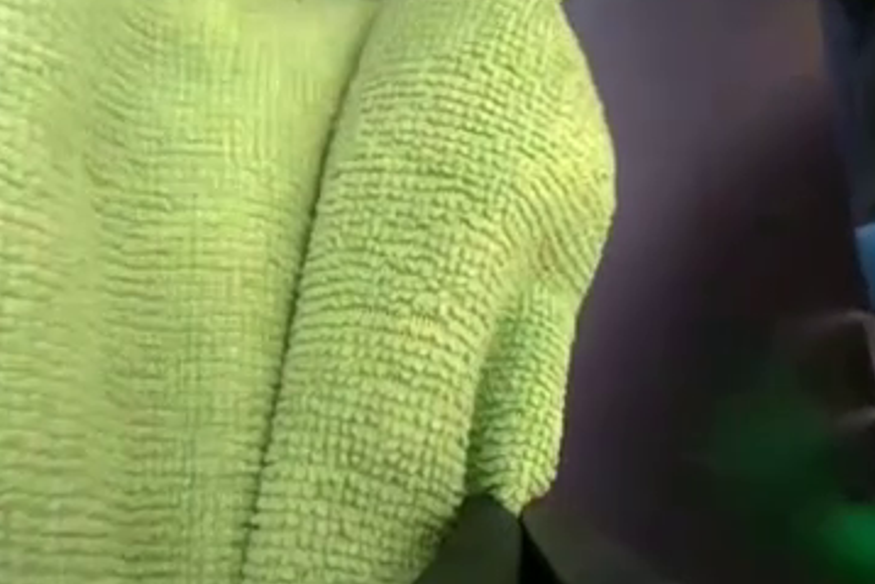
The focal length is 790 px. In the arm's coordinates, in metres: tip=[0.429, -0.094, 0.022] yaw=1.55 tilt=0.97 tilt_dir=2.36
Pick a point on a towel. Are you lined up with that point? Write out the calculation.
Towel: pixel (130, 230)
Where the gripper would land if lowered straight down: (417, 559)
Gap right in the image: about -0.051 m
Gap up in the image: about 0.038 m
Image right, in the arm's axes = (cos(yaw), sin(yaw)) = (cos(1.55), sin(1.55)) = (0.021, 1.000)
Image up, in the arm's axes = (-sin(yaw), cos(yaw)) = (-1.000, 0.021)
Move = gap right * image right + gap up * image up = -0.051 * (0.021, 1.000) + 0.038 * (-1.000, 0.021) = (-0.039, -0.050) m
New position = tip + move = (0.429, -0.094) + (-0.039, -0.050) = (0.390, -0.144) m
Distance to move = sqrt((-0.039)^2 + (-0.050)^2) = 0.063 m
Lined up (within 0.02 m)? 0.063 >= 0.02, so no
